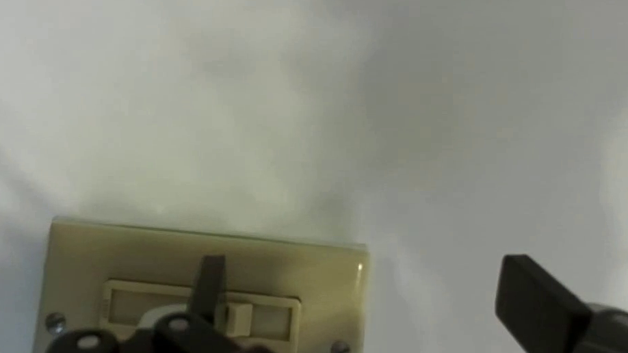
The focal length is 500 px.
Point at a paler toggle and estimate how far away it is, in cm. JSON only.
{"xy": [239, 319], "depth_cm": 17.2}
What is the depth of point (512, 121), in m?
0.215
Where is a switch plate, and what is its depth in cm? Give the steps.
Location: (328, 273)
Edge pixels: (40, 297), (363, 326)
Size in pixels = √((363 − 40)² + (326 − 297)²) = 324 px
True size ≈ 11.4 cm
Distance from the camera = focal length × true size / size in pixels = 500 × 11.4 / 324 = 17.6 cm
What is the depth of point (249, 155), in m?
0.213
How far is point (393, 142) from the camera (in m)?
0.214
